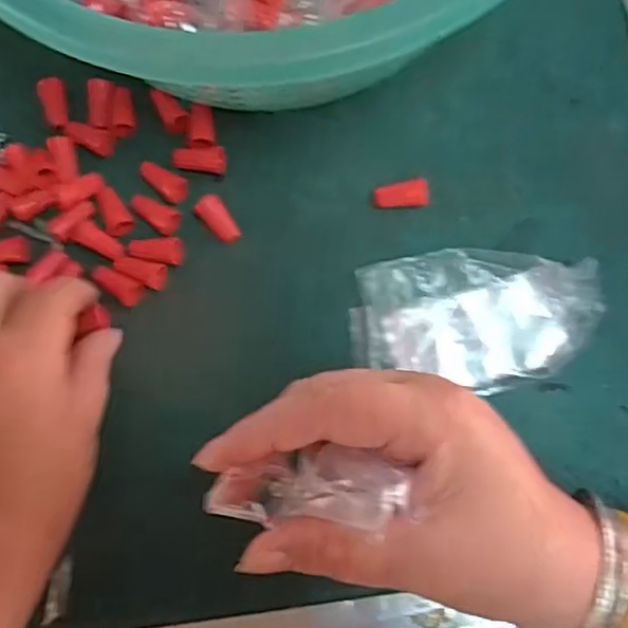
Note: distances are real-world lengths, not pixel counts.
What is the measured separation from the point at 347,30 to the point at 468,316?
13.2 cm

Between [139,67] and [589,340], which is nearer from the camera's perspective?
[139,67]

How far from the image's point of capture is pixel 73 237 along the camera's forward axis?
1.048ft

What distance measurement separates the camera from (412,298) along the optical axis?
0.313m

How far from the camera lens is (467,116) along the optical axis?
0.337 m

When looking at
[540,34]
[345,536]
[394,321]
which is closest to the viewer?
[345,536]

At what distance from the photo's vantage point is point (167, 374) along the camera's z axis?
0.326 m

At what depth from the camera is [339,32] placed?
0.245 meters

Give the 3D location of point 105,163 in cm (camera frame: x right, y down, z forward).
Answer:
(-9.9, -7.1, 33.3)

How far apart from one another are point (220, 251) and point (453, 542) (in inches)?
6.88

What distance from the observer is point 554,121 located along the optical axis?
0.339 meters

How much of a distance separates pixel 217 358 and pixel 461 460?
0.146 m

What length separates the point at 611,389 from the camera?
0.312 metres

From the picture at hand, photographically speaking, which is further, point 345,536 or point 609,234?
point 609,234

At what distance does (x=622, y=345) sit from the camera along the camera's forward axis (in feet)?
1.037

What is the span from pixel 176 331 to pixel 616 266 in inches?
8.08

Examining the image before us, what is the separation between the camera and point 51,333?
267mm

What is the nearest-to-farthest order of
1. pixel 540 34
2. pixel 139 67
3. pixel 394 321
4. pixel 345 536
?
pixel 345 536 < pixel 139 67 < pixel 394 321 < pixel 540 34

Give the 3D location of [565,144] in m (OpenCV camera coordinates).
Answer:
(0.118, -0.080, 0.337)

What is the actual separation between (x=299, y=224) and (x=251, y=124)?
57 mm

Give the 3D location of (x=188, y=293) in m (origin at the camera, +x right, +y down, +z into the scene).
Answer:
(-0.059, -0.009, 0.327)

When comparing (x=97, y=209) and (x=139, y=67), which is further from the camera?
(x=97, y=209)

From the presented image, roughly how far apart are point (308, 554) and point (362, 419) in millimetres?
45
